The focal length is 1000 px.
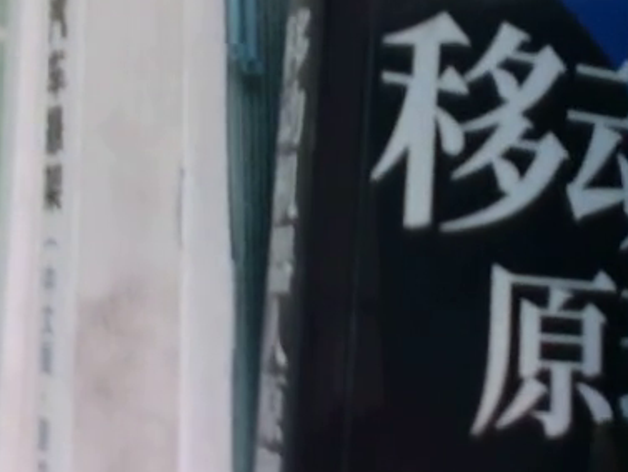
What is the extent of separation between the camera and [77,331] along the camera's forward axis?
164mm

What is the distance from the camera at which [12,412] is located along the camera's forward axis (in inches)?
7.01

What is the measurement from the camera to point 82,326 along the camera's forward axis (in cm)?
16.4

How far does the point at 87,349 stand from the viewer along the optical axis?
0.164m

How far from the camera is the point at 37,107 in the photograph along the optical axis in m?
0.181
